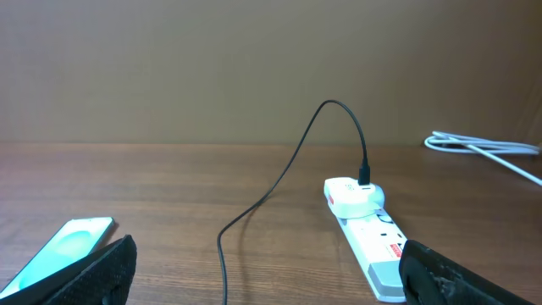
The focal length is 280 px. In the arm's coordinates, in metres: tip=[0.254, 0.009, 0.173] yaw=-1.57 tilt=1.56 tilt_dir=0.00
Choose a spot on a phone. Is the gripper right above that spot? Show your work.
Phone: at (63, 249)
Where the gripper would land: below the image
Error right in the image: about -0.265 m
Error up in the image: about 0.186 m
Image right, in the arm's axes = (cos(yaw), sin(yaw)) = (cos(-1.57), sin(-1.57)) = (0.001, -1.000)
Image up, in the arm's axes = (-sin(yaw), cos(yaw)) = (1.000, 0.001)
Move = error right * image right + error up * image up = -0.265 * (0.001, -1.000) + 0.186 * (1.000, 0.001) = (0.186, 0.265) m
Goal = tip + move = (0.254, 0.009) + (0.186, 0.265) = (0.440, 0.274) m
Distance to move = sqrt(0.186^2 + 0.265^2) = 0.324 m
Lined up (within 0.02 m)? 0.324 >= 0.02, so no
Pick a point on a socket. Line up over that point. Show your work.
Socket: at (378, 237)
Where the gripper would land: below the image
Error right in the image: about 0.129 m
Error up in the image: about 0.184 m
Image right, in the arm's axes = (cos(yaw), sin(yaw)) = (cos(-1.57), sin(-1.57)) = (0.001, -1.000)
Image up, in the arm's axes = (-sin(yaw), cos(yaw)) = (1.000, 0.001)
Move = error right * image right + error up * image up = 0.129 * (0.001, -1.000) + 0.184 * (1.000, 0.001) = (0.184, -0.129) m
Goal = tip + move = (0.254, 0.009) + (0.184, -0.129) = (0.438, -0.120) m
Distance to move = sqrt(0.184^2 + (-0.129)^2) = 0.225 m
Already lined up (within 0.02 m)? 0.225 >= 0.02, so no
